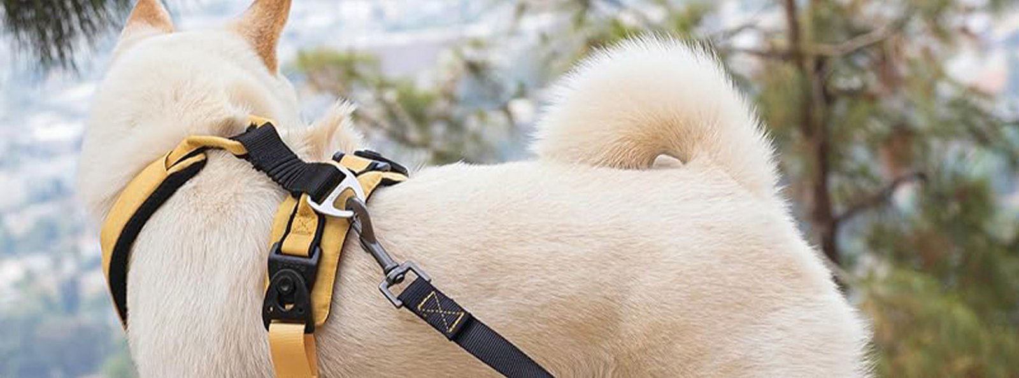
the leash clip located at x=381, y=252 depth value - 96.2 cm
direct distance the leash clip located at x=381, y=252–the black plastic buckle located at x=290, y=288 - 5.6 cm
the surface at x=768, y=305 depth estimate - 96.0 cm
